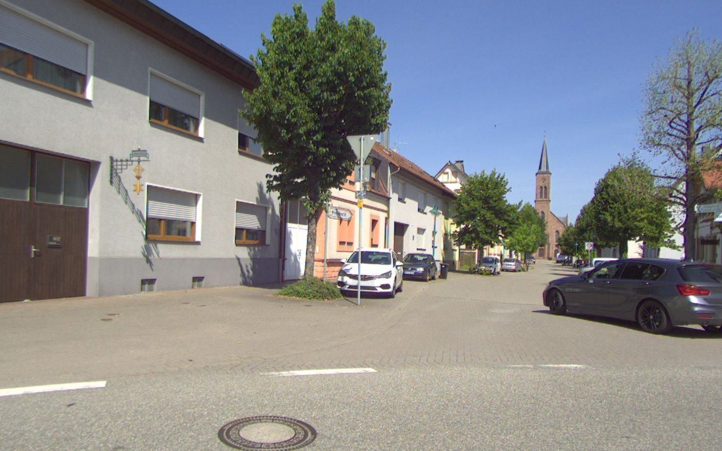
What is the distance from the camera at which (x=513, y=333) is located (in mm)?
9334

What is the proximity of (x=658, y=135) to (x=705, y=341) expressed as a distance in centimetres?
1830

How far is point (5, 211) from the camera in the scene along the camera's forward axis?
9908 mm

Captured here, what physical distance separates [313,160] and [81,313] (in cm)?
727

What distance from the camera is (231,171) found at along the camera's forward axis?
1663 centimetres

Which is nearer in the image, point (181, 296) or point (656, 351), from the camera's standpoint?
point (656, 351)

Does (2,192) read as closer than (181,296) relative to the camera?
Yes

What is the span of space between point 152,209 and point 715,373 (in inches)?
496

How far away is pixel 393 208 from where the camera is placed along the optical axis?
32.9 meters

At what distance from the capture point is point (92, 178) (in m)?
11.7

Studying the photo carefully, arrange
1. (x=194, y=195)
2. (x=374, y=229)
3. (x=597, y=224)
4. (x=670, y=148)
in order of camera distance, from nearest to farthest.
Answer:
(x=194, y=195) → (x=670, y=148) → (x=374, y=229) → (x=597, y=224)

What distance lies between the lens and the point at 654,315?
9978 millimetres

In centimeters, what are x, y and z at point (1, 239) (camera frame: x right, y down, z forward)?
(-746, 28, 980)

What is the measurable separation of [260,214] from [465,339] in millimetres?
11956

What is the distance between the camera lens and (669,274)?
32.7 feet

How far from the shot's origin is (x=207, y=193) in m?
15.5

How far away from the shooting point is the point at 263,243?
18.5 meters

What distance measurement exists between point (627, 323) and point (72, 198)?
13018mm

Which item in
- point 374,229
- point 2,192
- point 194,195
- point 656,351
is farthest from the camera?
point 374,229

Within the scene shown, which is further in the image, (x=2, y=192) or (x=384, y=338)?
(x=2, y=192)

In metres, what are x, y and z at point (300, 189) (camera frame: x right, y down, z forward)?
(-1.85, -1.01, 14.96)

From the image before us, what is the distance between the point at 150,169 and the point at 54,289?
3919 millimetres

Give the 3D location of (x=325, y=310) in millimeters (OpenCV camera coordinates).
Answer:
(-818, 1873, 11411)
